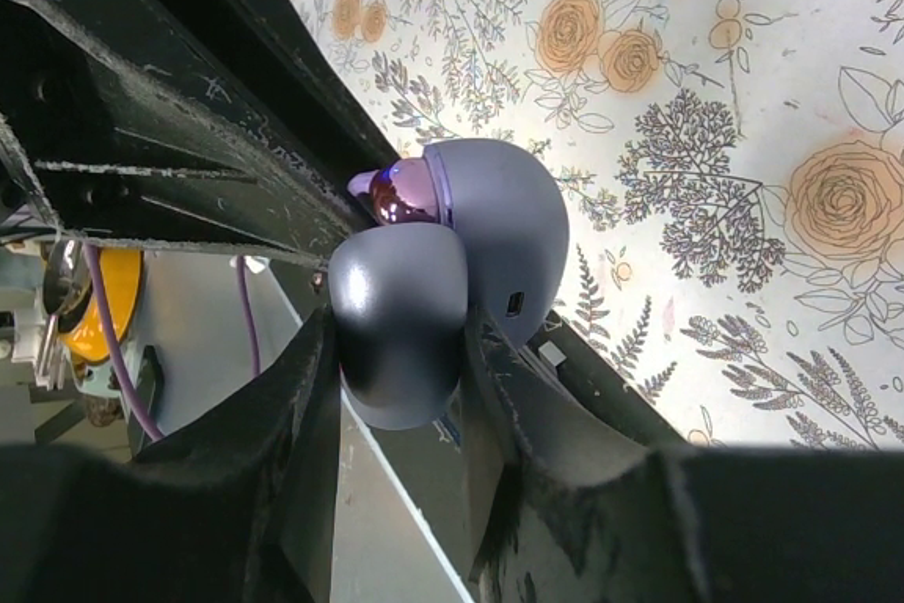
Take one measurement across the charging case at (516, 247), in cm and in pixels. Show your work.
Real size ≈ 4.1 cm
Edges: (480, 139), (542, 323)
Apparent size = √((542 - 480)² + (323 - 139)²) = 194 px
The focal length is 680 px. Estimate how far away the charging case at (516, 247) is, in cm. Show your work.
Distance from the camera = focal length · real size / apparent size = 680 · 4.1 / 194 = 14.4 cm
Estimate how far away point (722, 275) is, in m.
0.255
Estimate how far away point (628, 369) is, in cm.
28.8
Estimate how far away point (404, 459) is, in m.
0.411
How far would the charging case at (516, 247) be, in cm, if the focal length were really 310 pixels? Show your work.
Distance from the camera = focal length · real size / apparent size = 310 · 4.1 / 194 = 6.6 cm
